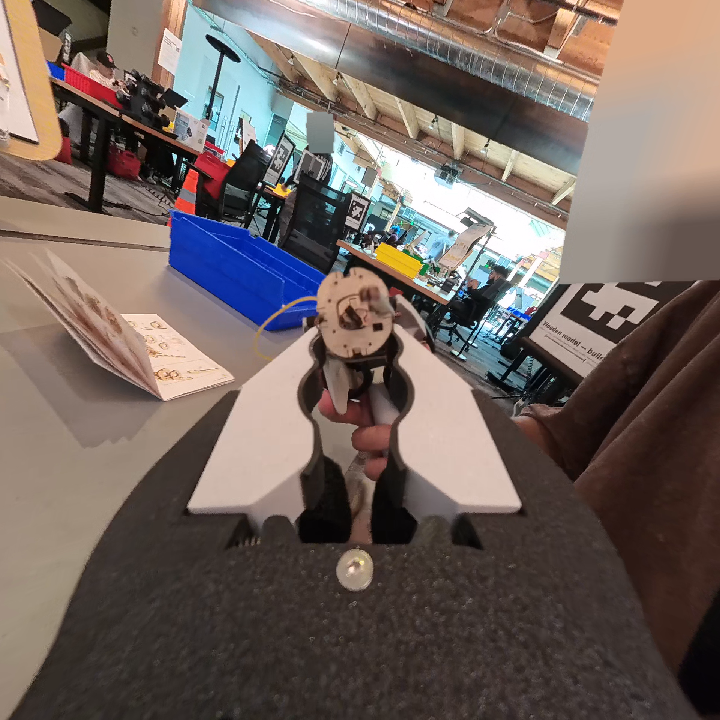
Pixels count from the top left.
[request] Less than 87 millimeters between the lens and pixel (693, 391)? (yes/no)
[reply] No
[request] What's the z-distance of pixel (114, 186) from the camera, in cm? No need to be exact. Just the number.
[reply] 332
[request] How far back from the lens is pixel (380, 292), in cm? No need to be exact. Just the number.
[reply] 12
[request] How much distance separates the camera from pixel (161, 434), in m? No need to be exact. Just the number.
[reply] 0.27
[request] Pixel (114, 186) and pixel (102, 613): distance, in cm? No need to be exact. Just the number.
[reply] 465
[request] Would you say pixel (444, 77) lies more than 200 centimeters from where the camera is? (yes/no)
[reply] Yes
